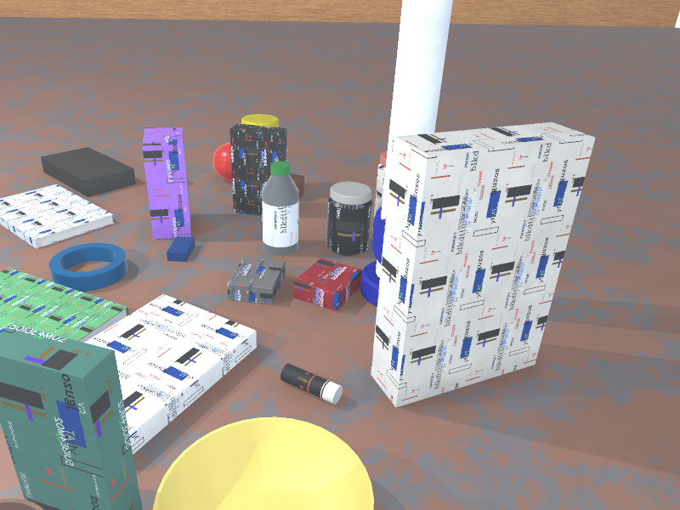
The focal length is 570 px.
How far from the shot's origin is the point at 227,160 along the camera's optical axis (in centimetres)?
114.5

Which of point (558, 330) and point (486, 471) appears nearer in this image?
point (486, 471)

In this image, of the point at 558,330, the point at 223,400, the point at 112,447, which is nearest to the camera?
the point at 112,447

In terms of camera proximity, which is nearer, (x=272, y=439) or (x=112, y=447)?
(x=112, y=447)

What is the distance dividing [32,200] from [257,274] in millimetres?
503

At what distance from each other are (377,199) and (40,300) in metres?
0.524

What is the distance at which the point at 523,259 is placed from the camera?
599 millimetres

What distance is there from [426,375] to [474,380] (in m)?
0.077

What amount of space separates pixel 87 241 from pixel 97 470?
584 millimetres

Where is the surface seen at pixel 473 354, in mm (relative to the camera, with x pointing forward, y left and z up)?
(635, -149, -111)

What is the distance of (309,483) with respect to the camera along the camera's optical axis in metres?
0.517

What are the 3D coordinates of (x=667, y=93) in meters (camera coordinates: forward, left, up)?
(2.264, -1.312, 0.645)

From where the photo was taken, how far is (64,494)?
450 mm

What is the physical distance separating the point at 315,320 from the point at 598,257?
52.2cm

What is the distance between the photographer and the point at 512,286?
0.611 m

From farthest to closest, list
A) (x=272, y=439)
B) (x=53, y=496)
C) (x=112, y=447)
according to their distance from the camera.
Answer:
(x=272, y=439)
(x=53, y=496)
(x=112, y=447)

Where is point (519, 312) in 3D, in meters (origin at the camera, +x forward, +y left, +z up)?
(0.638, -0.203, -0.065)

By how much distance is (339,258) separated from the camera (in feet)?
3.004

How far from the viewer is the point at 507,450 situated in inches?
22.58

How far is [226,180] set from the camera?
1197 mm

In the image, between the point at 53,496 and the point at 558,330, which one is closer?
the point at 53,496

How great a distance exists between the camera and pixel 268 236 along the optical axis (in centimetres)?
90.6

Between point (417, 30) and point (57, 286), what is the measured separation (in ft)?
1.883
